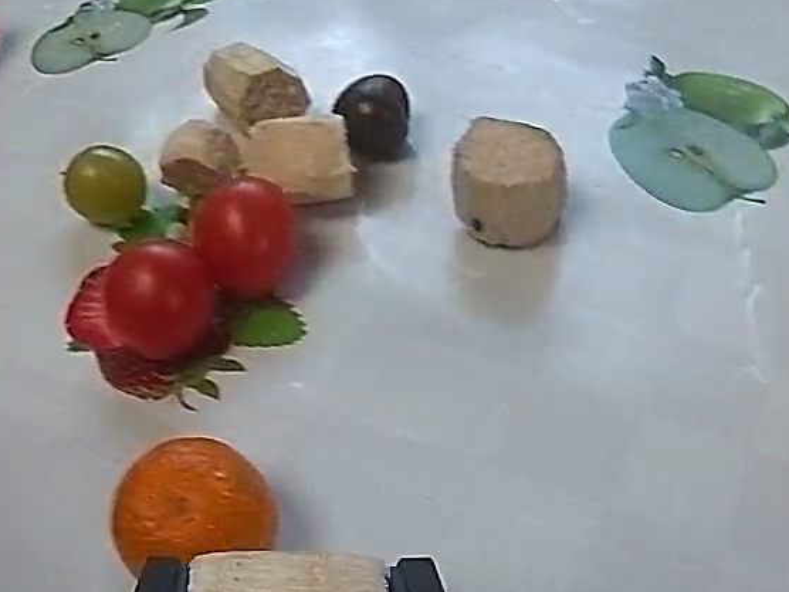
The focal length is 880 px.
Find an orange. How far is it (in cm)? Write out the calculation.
Position in the image: (185, 499)
Endpoints: (110, 512), (267, 485)
Size in pixels = √((267 − 110)² + (512 − 485)²) = 159 px
Real size ≈ 3.4 cm
Distance = focal length × real size ÷ size in pixels = 880 × 3.4 ÷ 159 = 18.8 cm
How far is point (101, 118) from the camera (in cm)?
33.5
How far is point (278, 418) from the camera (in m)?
0.228
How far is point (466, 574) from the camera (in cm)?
19.1
